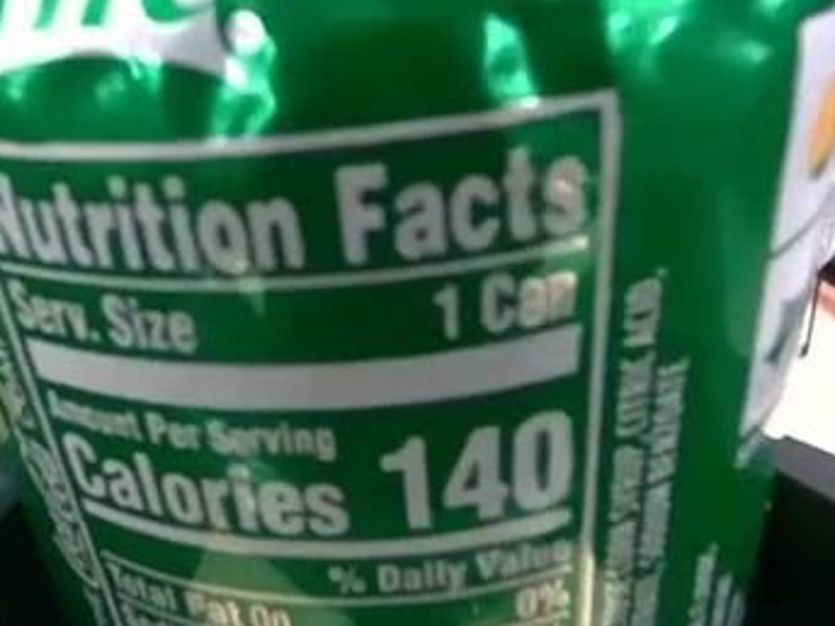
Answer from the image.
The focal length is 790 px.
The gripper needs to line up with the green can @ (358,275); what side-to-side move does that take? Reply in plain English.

Roughly 0.9 centimeters to the left.

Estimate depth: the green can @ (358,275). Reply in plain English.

Roughly 4.7 centimeters from the viewpoint.

